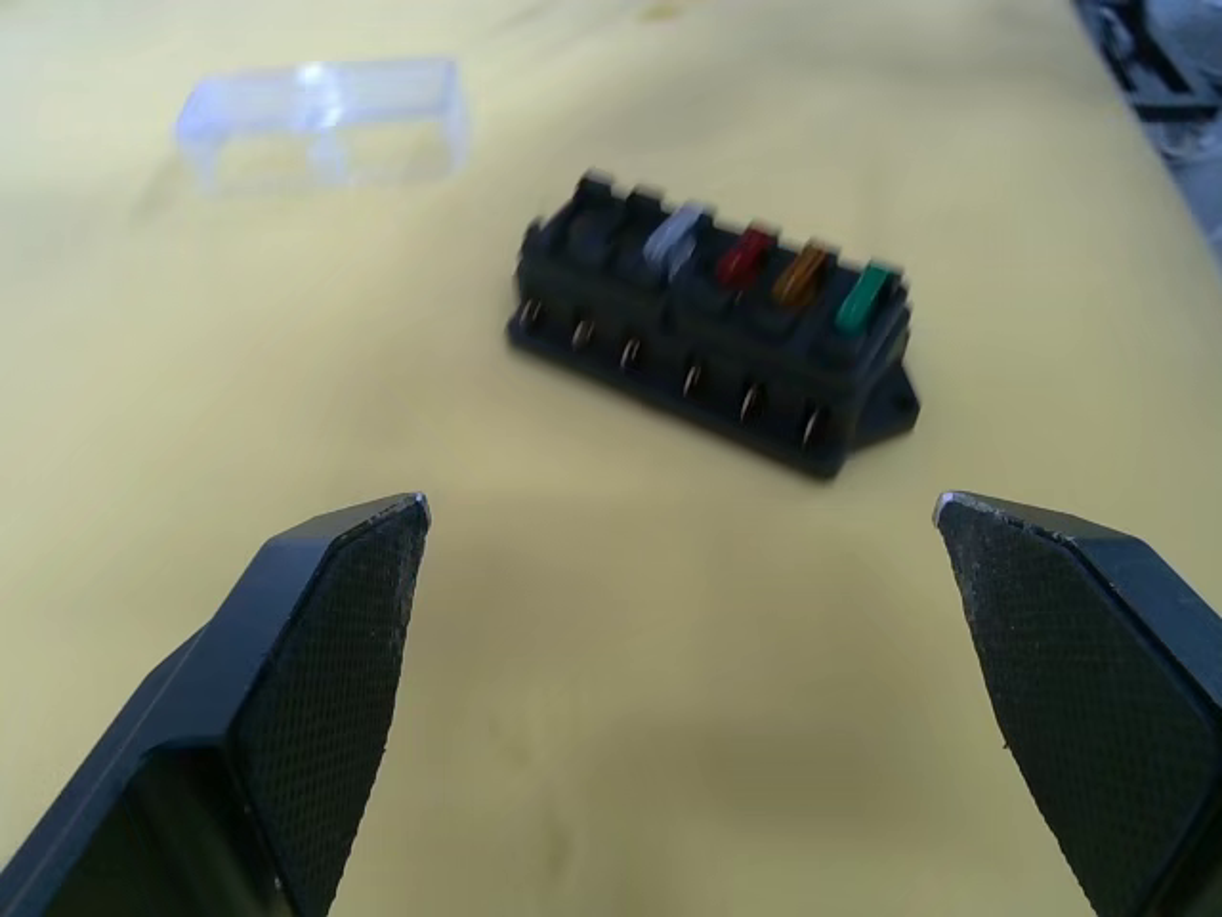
physical length of the black fuse box	4.1 in
the black fuse box grip opening	2.0 in
